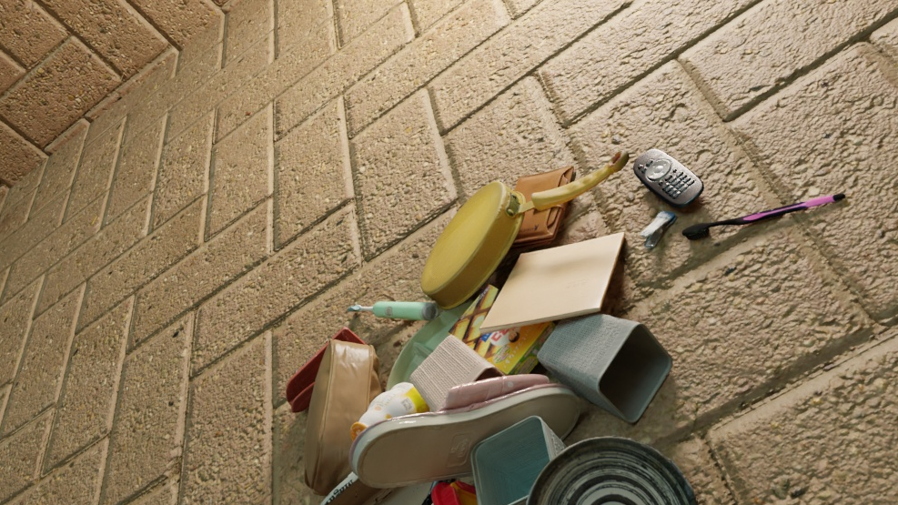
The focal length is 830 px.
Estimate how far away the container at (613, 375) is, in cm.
94.5
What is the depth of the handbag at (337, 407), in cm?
111.5
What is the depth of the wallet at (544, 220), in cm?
120.2
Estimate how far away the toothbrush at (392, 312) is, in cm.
125.0
